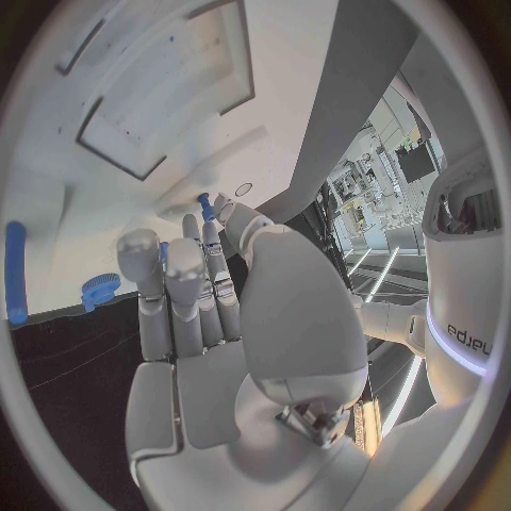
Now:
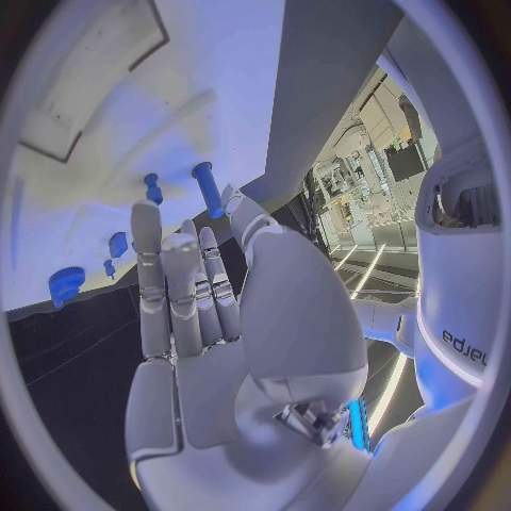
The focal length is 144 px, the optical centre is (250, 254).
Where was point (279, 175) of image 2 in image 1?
[300, 188]
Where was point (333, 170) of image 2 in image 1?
[345, 174]
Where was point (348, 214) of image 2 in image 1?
[361, 218]
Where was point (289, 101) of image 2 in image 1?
[316, 130]
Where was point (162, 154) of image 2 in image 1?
[216, 178]
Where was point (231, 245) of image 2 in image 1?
hidden
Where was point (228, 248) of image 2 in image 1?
hidden
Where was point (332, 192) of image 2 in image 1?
[344, 195]
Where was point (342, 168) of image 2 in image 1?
[353, 171]
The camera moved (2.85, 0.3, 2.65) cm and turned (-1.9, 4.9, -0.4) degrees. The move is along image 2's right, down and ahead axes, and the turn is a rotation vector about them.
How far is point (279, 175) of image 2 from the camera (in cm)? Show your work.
In image 1: (300, 188)
Lens distortion: too large to triangulate
Estimated depth ~ 28.4 cm
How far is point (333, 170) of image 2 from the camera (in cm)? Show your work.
In image 1: (345, 174)
Lens distortion: too large to triangulate
Estimated depth ~ 286.9 cm
